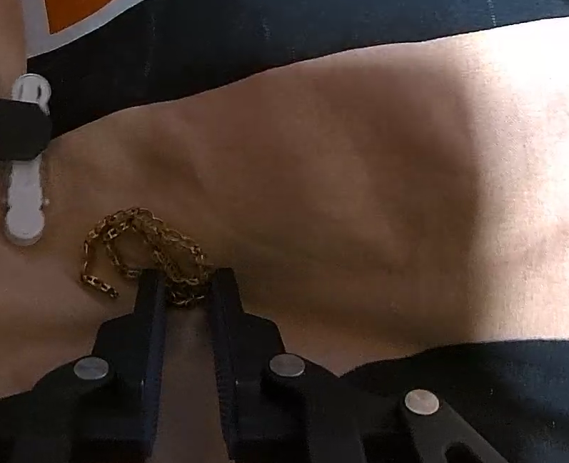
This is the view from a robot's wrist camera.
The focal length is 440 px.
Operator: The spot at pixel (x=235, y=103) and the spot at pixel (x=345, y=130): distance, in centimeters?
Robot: approx. 3.1 cm
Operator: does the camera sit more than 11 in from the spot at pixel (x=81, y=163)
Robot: no
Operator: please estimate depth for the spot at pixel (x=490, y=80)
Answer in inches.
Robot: approx. 3.9 in
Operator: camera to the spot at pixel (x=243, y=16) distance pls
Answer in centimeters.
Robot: approx. 11.6 cm
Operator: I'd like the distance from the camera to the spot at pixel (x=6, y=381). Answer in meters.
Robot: approx. 0.098 m
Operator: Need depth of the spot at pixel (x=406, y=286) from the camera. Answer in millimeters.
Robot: approx. 108 mm
